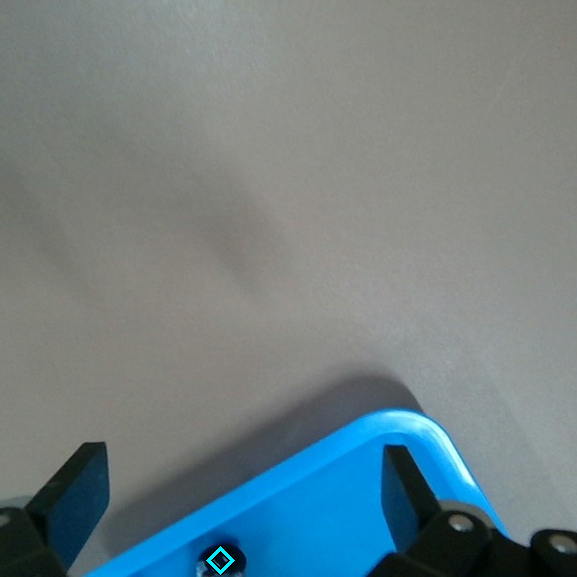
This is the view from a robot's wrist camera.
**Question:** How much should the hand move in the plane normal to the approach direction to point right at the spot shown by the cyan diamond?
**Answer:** Left: 0.9 inches and down: 4.4 inches

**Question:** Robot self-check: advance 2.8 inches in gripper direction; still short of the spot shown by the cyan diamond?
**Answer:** Yes

